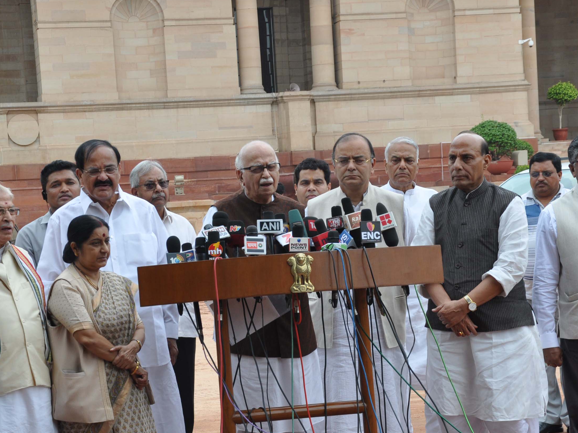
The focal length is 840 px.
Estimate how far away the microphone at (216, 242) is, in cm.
386.7
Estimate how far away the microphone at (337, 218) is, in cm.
407.8
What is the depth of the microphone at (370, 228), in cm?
387.7
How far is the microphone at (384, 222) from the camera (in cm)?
402.3
